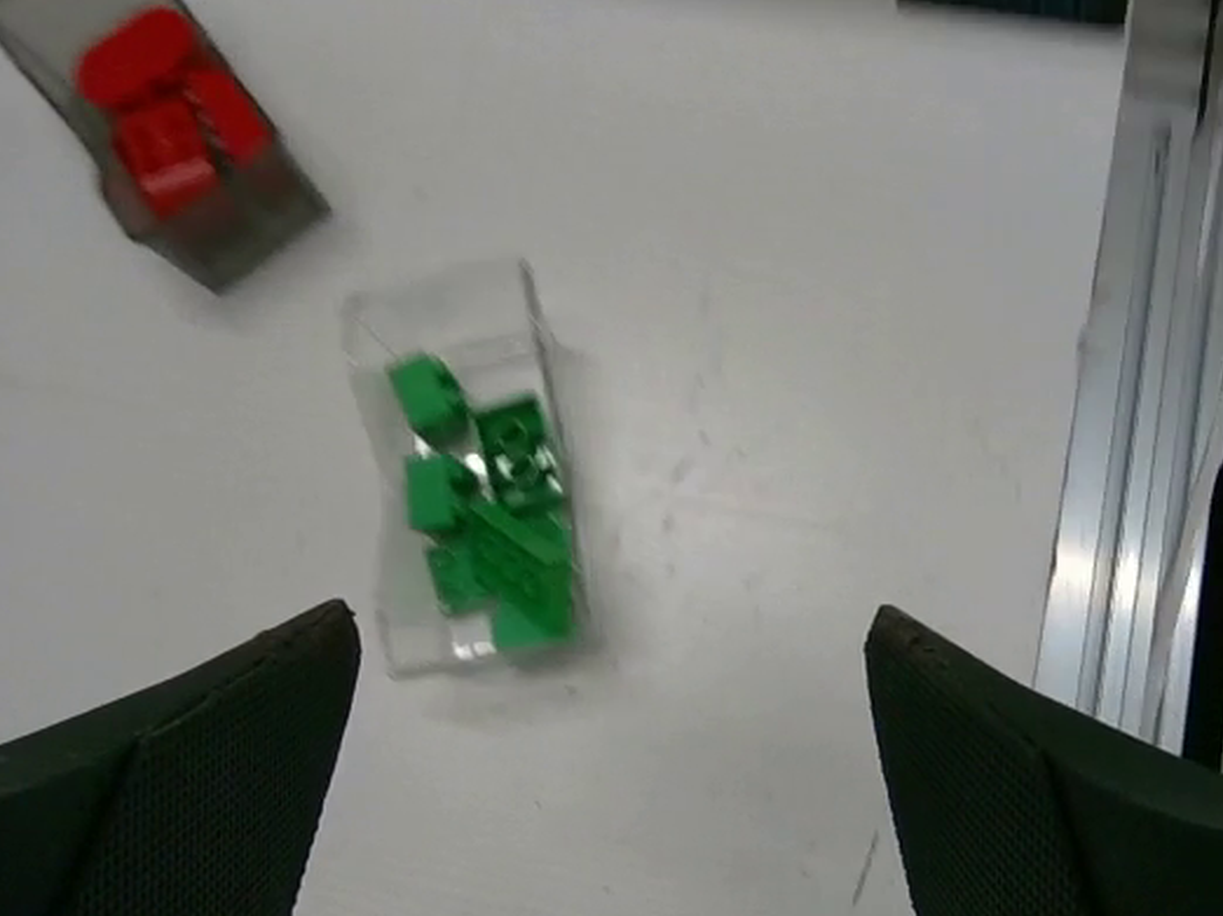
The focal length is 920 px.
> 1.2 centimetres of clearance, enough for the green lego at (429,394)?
No.
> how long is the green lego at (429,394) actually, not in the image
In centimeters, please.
4.0 centimetres.
